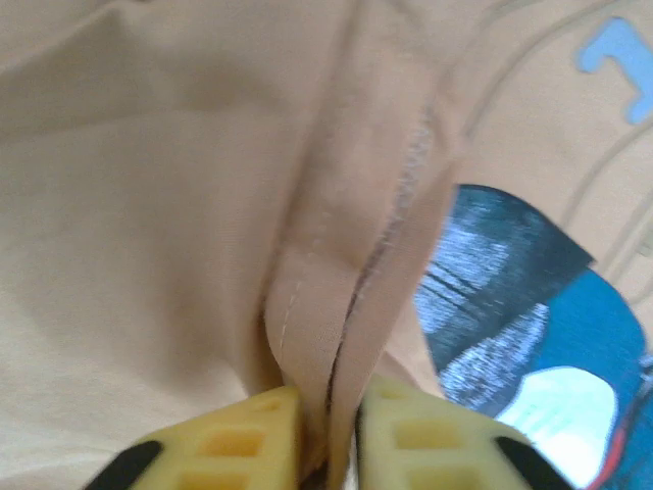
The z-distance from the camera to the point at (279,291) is 0.10 m.
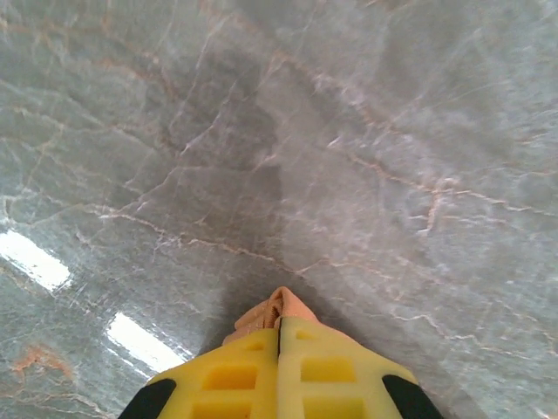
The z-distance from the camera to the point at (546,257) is 0.14 m.
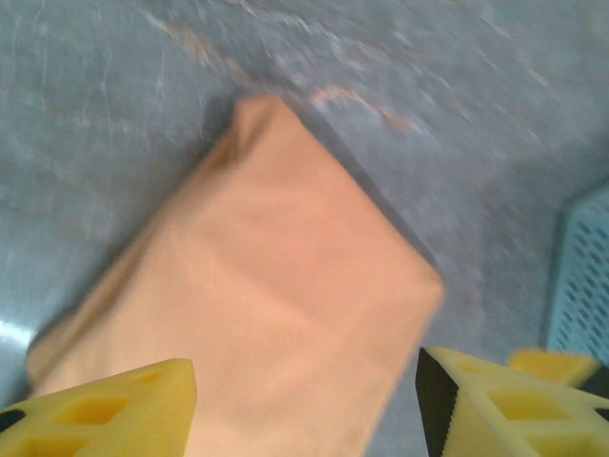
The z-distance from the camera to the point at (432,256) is 0.31 m.
